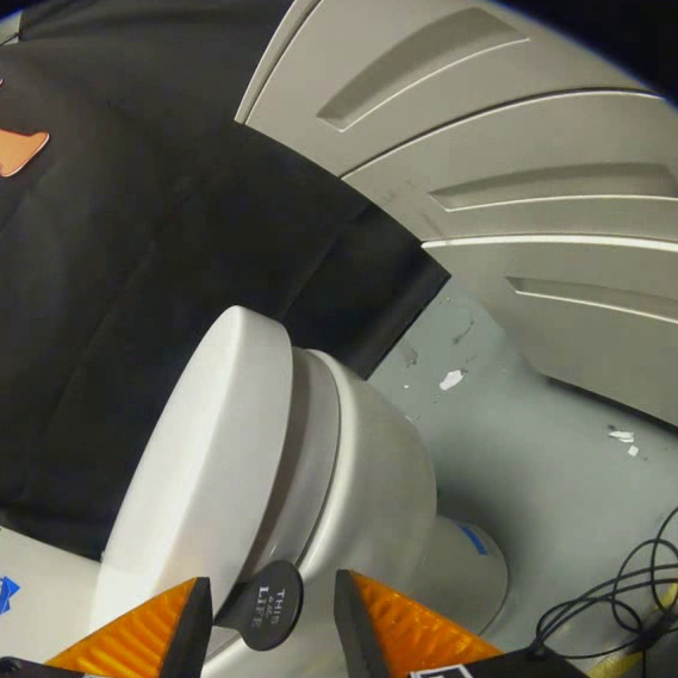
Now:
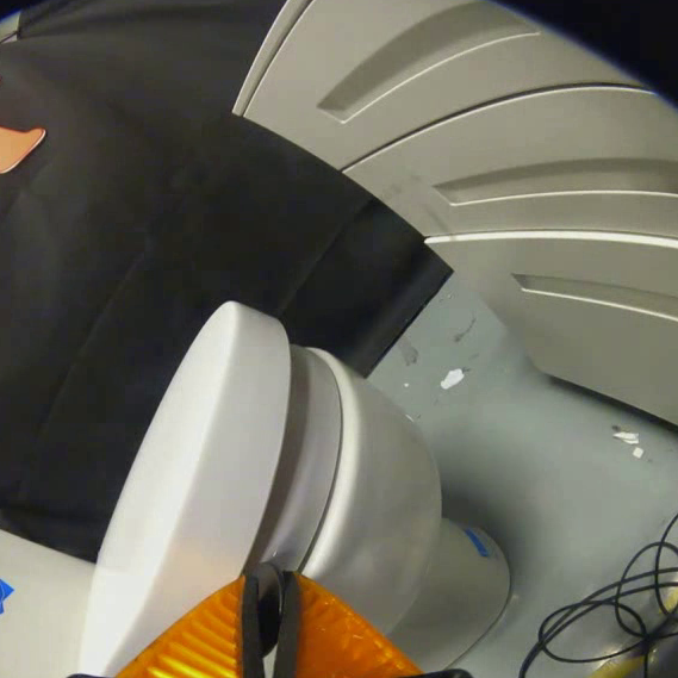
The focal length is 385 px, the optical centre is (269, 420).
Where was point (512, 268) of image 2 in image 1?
[508, 272]
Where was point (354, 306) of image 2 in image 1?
[354, 309]
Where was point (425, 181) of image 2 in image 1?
[421, 187]
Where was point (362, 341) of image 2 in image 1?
[362, 343]
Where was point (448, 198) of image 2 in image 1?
[443, 204]
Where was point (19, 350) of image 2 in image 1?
[24, 352]
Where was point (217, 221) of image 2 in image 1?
[219, 225]
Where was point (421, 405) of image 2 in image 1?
[420, 406]
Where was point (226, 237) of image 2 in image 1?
[228, 241]
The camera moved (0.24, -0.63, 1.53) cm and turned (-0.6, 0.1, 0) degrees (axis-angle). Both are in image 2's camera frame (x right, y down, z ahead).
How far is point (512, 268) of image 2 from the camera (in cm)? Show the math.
In image 1: (508, 272)
Lens distortion: too large to triangulate
Estimated depth ≈ 31.7 cm
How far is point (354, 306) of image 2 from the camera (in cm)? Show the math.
In image 1: (354, 309)
Lens distortion: too large to triangulate
Estimated depth ≈ 112.5 cm
